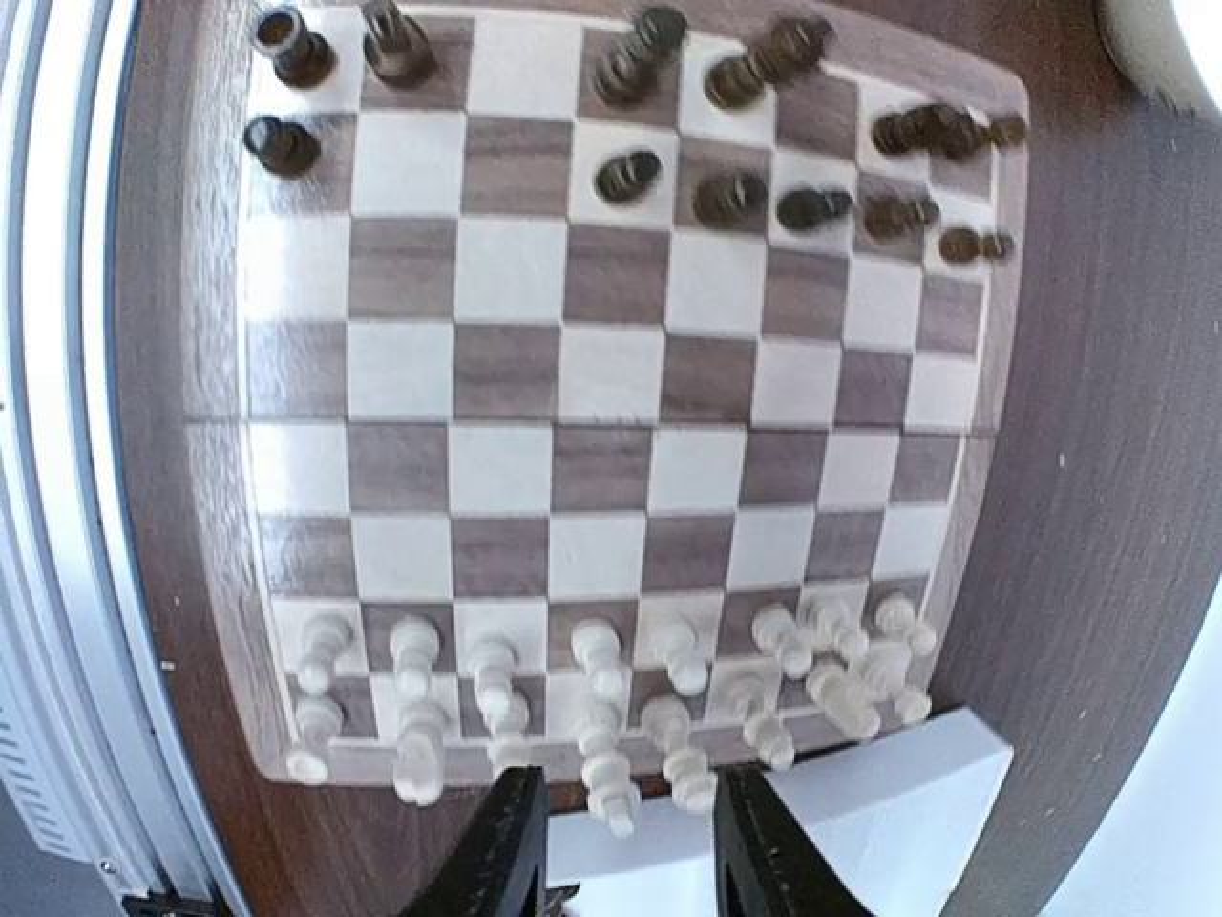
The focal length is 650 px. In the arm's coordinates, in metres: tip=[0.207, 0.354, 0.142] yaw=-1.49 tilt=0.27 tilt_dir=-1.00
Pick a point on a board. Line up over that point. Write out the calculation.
Board: pixel (541, 409)
Going straight down, the gripper lands at: (541, 532)
Offset right in the image ≈ 0.002 m
Offset up in the image ≈ 0.039 m
Image right, in the arm's axes = (cos(yaw), sin(yaw)) = (cos(-1.49), sin(-1.49)) = (0.081, -0.997)
Image up, in the arm's axes = (-sin(yaw), cos(yaw)) = (0.997, 0.081)
Move = offset right × image right + offset up × image up = 0.002 × (0.081, -0.997) + 0.039 × (0.997, 0.081) = (0.039, 0.001) m
New position = tip + move = (0.207, 0.354) + (0.039, 0.001) = (0.246, 0.355) m
Distance to move = √(0.039² + 0.001²) = 0.039 m
Already lined up (within 0.02 m)? 0.039 ≥ 0.02, so no
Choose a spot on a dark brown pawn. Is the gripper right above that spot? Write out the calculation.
Dark brown pawn: pixel (728, 199)
Going straight down, the gripper lands at: (541, 532)
Offset right in the image ≈ 0.052 m
Offset up in the image ≈ 0.097 m
Image right, in the arm's axes = (cos(yaw), sin(yaw)) = (cos(-1.49), sin(-1.49)) = (0.081, -0.997)
Image up, in the arm's axes = (-sin(yaw), cos(yaw)) = (0.997, 0.081)
Move = offset right × image right + offset up × image up = 0.052 × (0.081, -0.997) + 0.097 × (0.997, 0.081) = (0.101, -0.044) m
New position = tip + move = (0.207, 0.354) + (0.101, -0.044) = (0.308, 0.310) m
Distance to move = √(0.101² + (-0.044)²) = 0.110 m
Lined up (within 0.02 m)? 0.110 ≥ 0.02, so no
